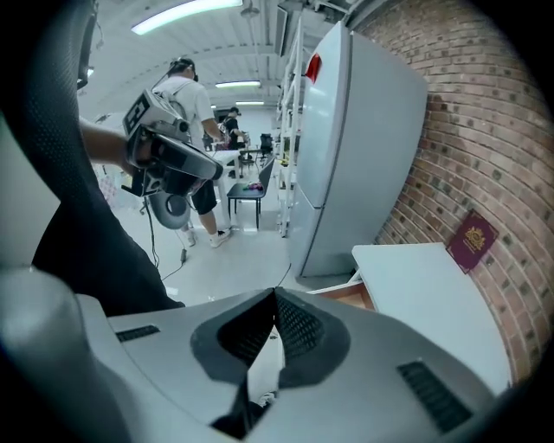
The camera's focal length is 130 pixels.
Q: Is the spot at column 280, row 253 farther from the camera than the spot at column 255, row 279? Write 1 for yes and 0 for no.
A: 1
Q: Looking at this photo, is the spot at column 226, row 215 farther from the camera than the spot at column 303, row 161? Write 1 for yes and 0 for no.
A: 1
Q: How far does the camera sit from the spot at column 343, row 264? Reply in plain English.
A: Measured from the camera, the spot at column 343, row 264 is 982mm away.
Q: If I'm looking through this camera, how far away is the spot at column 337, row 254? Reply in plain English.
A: From the look of it, the spot at column 337, row 254 is 897mm from the camera.
